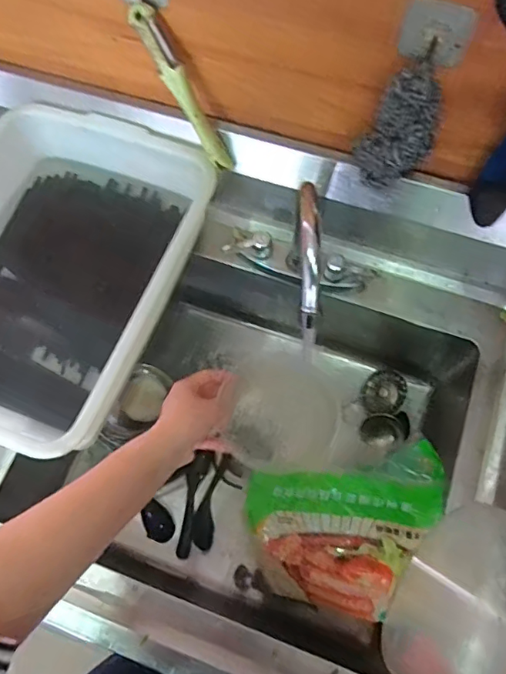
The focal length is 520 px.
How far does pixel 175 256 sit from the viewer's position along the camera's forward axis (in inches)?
23.36

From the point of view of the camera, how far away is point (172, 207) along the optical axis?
2.334ft

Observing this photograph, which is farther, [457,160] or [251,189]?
[251,189]

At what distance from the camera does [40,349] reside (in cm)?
64.5

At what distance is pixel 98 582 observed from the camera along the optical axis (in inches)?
21.65

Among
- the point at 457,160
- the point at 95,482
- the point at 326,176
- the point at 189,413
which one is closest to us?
the point at 95,482

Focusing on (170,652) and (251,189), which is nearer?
(170,652)

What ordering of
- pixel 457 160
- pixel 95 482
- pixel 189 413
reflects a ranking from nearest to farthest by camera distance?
pixel 95 482 → pixel 189 413 → pixel 457 160

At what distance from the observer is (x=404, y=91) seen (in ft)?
1.592

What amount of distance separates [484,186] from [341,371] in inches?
13.50

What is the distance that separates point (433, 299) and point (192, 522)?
0.459 meters

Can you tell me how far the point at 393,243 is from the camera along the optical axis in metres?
0.690

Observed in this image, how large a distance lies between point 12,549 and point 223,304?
20.78 inches

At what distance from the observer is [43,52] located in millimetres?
670

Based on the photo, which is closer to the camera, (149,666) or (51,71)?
(149,666)

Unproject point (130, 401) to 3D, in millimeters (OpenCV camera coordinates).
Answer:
(-173, 91, 730)

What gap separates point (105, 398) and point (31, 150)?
0.376m

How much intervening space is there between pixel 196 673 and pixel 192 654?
0.018m

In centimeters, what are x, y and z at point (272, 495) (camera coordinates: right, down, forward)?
(2.4, 20.0, 65.3)

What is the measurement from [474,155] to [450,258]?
162mm

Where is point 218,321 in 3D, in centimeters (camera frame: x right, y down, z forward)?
(-5.7, -2.6, 84.6)

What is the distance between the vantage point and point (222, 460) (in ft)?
2.559

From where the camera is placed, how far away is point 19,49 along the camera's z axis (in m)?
0.684
